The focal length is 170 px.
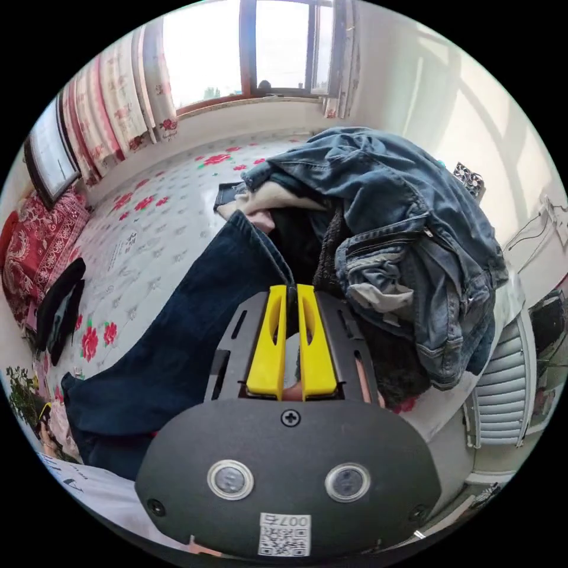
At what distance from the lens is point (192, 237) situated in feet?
1.687

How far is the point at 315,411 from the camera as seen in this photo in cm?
4.6

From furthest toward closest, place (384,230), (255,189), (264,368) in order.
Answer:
(255,189)
(384,230)
(264,368)

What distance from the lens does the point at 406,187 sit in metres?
0.162

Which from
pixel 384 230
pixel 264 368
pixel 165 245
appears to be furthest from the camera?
pixel 165 245

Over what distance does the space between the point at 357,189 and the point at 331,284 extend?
0.167m

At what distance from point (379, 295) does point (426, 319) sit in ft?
0.278

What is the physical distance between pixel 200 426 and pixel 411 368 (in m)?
0.320

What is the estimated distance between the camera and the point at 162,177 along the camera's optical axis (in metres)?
0.821

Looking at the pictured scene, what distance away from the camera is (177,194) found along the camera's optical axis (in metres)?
0.675

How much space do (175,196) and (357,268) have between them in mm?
927

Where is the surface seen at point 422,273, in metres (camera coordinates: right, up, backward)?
(0.186, 0.022, -0.179)

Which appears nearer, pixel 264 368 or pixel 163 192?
pixel 264 368

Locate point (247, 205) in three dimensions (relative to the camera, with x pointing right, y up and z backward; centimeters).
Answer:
(-9.8, 21.8, -39.0)

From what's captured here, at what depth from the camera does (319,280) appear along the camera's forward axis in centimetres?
31.3

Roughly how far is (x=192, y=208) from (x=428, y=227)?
77.8 cm

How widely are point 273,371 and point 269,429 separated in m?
0.026

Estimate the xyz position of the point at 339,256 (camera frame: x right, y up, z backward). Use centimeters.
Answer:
(8.8, 5.4, -25.8)

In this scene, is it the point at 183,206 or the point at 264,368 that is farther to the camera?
the point at 183,206

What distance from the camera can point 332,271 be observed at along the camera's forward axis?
29.0 centimetres

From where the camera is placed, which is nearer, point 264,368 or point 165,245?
point 264,368

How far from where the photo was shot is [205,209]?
0.589 m

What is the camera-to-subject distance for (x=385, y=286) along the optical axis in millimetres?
203
